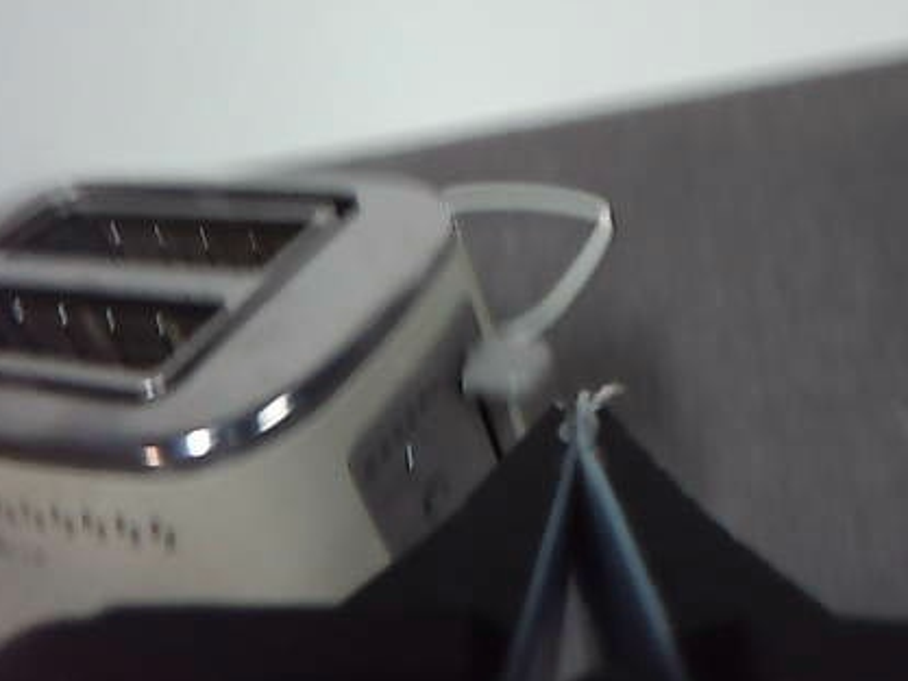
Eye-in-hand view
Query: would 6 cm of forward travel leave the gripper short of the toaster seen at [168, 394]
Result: Yes.
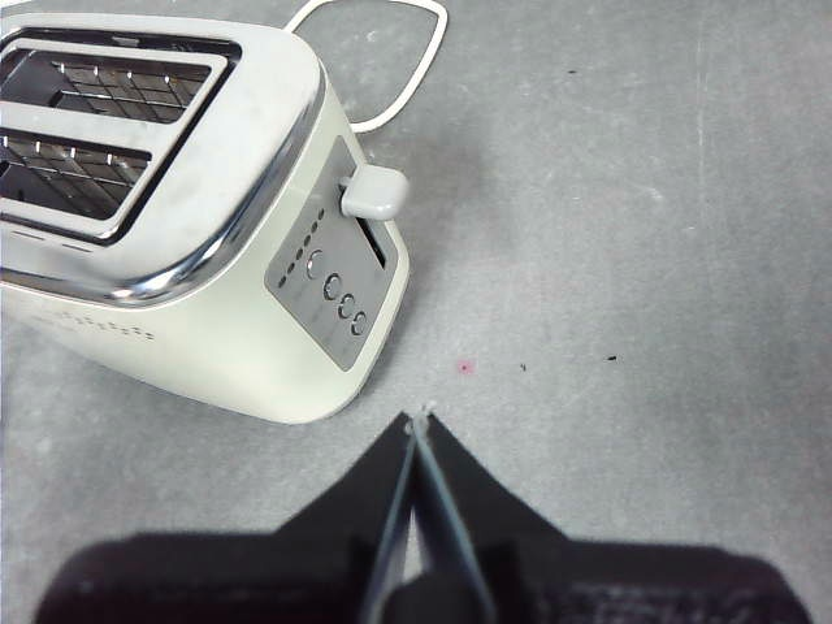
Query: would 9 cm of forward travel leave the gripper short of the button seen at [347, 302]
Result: Yes.
